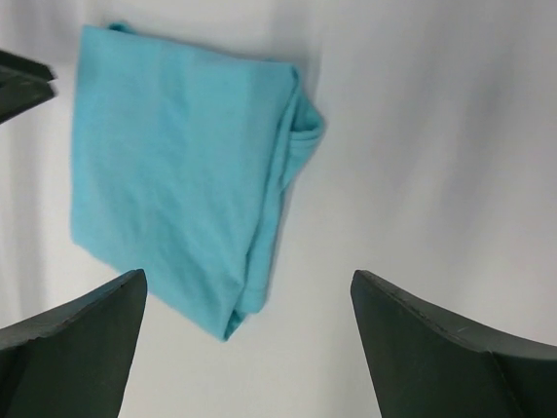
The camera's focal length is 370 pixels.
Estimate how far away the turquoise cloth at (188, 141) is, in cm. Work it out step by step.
True span ≈ 21.4 cm
Endpoints: (153, 292), (209, 51)
Apparent span = sqrt((209 - 153)^2 + (292 - 51)^2) = 247 px
Depth = focal length * true span / apparent span = 370 * 21.4 / 247 = 32.1 cm
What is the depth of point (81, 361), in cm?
9.1
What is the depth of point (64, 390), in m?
0.084
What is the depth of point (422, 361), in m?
0.089
